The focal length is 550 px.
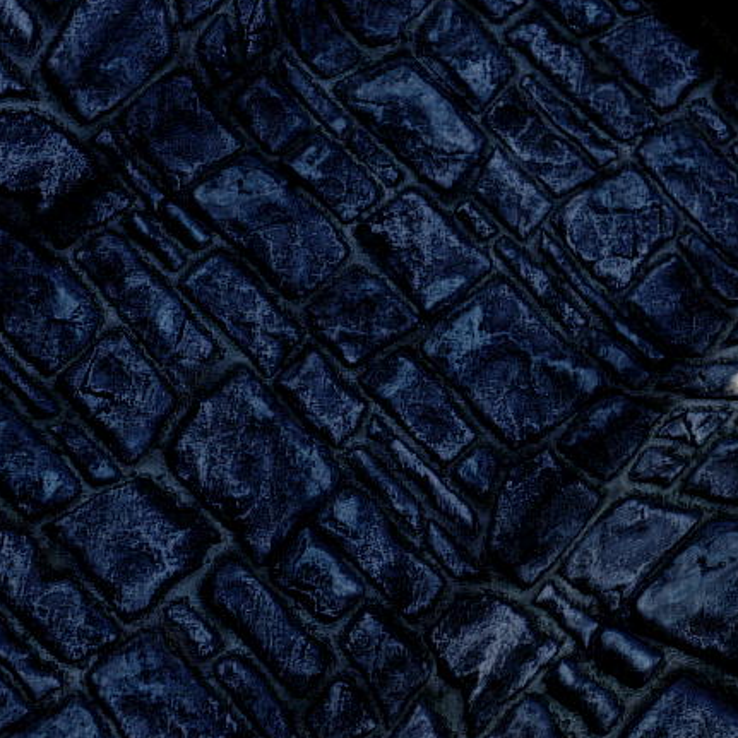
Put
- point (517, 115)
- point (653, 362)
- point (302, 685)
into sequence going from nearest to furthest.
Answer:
point (302, 685) < point (653, 362) < point (517, 115)

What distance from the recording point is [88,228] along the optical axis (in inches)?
116

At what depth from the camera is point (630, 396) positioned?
2908 mm

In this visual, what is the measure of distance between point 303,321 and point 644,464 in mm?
1809

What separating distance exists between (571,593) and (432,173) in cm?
224

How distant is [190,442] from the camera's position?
283 centimetres

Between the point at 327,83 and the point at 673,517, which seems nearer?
the point at 673,517

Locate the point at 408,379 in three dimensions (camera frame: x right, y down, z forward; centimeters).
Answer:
(22, 5, 291)

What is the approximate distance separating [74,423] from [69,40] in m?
1.72

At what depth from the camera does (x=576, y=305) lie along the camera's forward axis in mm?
3006

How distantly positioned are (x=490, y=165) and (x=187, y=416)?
7.11 feet

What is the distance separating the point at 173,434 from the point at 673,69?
3.60 metres

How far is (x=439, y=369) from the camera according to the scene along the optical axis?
2.93 metres

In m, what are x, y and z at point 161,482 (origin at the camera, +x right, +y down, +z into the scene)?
(-1.02, 0.56, 2.80)

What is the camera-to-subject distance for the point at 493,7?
3.23 metres

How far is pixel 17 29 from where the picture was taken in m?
2.08

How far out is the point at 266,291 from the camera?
116 inches

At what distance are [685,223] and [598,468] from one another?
156cm

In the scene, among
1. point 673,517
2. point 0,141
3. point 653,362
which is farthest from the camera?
point 653,362

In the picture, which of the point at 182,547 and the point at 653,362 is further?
the point at 653,362

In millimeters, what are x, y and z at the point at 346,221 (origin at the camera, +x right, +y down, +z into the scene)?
(-117, -814, 3016)

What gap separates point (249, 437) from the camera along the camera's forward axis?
2.84 metres

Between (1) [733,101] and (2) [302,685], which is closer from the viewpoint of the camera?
(2) [302,685]
